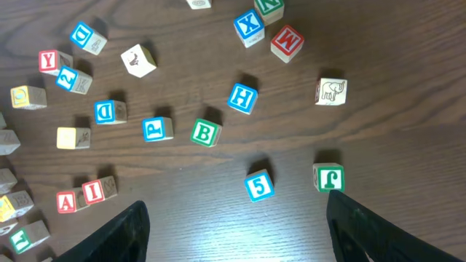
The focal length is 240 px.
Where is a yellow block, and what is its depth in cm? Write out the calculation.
Location: (65, 132)
Opposite edges: (66, 127), (66, 148)
Apparent span = 148 - 127 = 21 px
Physical span: about 3.0 cm
Depth = focal length * physical span / apparent span = 240 * 3.0 / 21 = 34.3 cm
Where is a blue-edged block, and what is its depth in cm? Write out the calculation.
Location: (243, 97)
Opposite edges: (230, 93), (254, 103)
Apparent span = sqrt((254 - 230)^2 + (103 - 93)^2) = 26 px
Physical span: about 3.3 cm
Depth = focal length * physical span / apparent span = 240 * 3.3 / 26 = 30.5 cm
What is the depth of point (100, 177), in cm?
35.9
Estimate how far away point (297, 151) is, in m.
0.316
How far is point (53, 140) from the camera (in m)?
0.373
